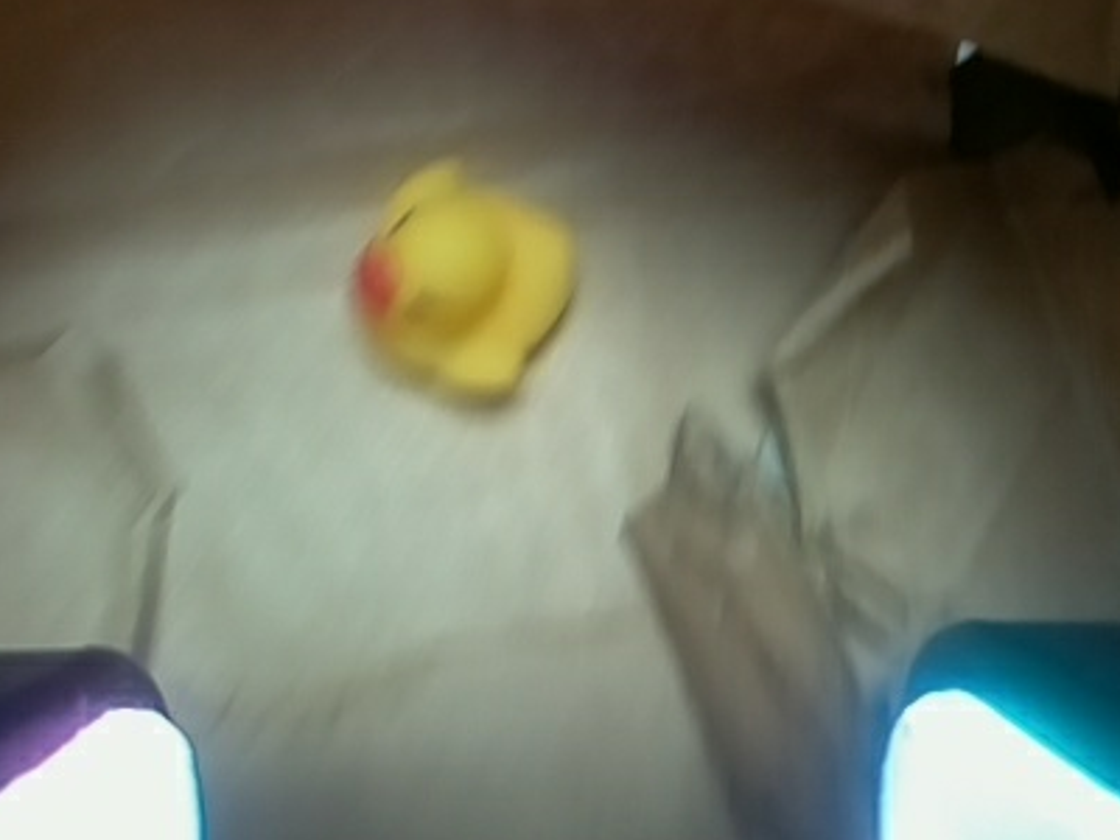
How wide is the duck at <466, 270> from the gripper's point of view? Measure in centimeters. 3.1 centimeters
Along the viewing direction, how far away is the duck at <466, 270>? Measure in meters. 0.133 meters
